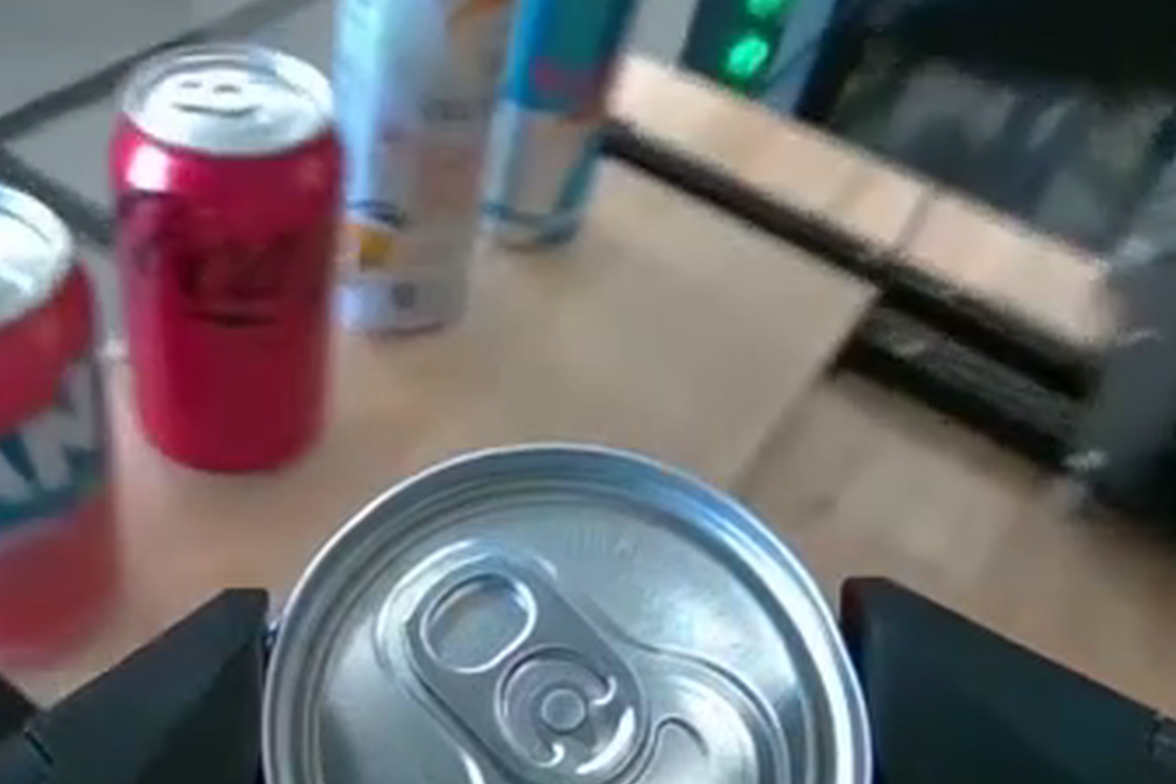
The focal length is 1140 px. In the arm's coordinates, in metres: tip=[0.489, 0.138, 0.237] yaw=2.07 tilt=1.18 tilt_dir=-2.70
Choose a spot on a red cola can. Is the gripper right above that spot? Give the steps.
Red cola can: pixel (229, 246)
Spot straight below the gripper: (557, 641)
Gap right in the picture ≈ -0.058 m
Gap up in the picture ≈ 0.186 m
Picture right, in the arm's axes = (cos(yaw), sin(yaw)) = (cos(2.07), sin(2.07)) = (-0.479, 0.878)
Picture up, in the arm's axes = (-sin(yaw), cos(yaw)) = (-0.878, -0.479)
Move = gap right × picture right + gap up × picture up = -0.058 × (-0.479, 0.878) + 0.186 × (-0.878, -0.479) = (-0.136, -0.140) m
Goal = tip + move = (0.489, 0.138) + (-0.136, -0.140) = (0.353, -0.002) m
Length of the move = √((-0.136)² + (-0.140)²) = 0.195 m
Lined up (within 0.02 m)? 0.195 ≥ 0.02, so no
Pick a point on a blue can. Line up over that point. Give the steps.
Blue can: pixel (565, 15)
Spot straight below the gripper: (557, 641)
Gap right in the picture ≈ 0.037 m
Gap up in the picture ≈ 0.319 m
Picture right, in the arm's axes = (cos(yaw), sin(yaw)) = (cos(2.07), sin(2.07)) = (-0.479, 0.878)
Picture up, in the arm's axes = (-sin(yaw), cos(yaw)) = (-0.878, -0.479)
Move = gap right × picture right + gap up × picture up = 0.037 × (-0.479, 0.878) + 0.319 × (-0.878, -0.479) = (-0.298, -0.120) m
Goal = tip + move = (0.489, 0.138) + (-0.298, -0.120) = (0.191, 0.018) m
Length of the move = √((-0.298)² + (-0.120)²) = 0.321 m
Already lined up (within 0.02 m)? 0.321 ≥ 0.02, so no
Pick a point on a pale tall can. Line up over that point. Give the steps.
Pale tall can: pixel (425, 92)
Spot straight below the gripper: (557, 641)
Gap right in the picture ≈ -0.009 m
Gap up in the picture ≈ 0.259 m
Picture right, in the arm's axes = (cos(yaw), sin(yaw)) = (cos(2.07), sin(2.07)) = (-0.479, 0.878)
Picture up, in the arm's axes = (-sin(yaw), cos(yaw)) = (-0.878, -0.479)
Move = gap right × picture right + gap up × picture up = -0.009 × (-0.479, 0.878) + 0.259 × (-0.878, -0.479) = (-0.223, -0.132) m
Goal = tip + move = (0.489, 0.138) + (-0.223, -0.132) = (0.266, 0.006) m
Length of the move = √((-0.223)² + (-0.132)²) = 0.259 m
Already lined up (within 0.02 m)? 0.259 ≥ 0.02, so no
